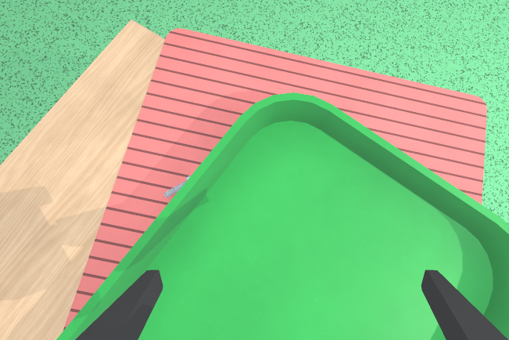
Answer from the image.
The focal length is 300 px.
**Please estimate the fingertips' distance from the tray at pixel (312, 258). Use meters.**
0.12 meters

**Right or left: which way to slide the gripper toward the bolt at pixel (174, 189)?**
left

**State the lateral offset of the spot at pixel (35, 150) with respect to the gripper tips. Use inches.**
left by 8 inches

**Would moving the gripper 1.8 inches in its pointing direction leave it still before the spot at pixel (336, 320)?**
yes

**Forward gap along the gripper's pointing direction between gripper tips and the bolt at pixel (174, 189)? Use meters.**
0.12 meters

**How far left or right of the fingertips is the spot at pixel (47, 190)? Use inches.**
left by 8 inches

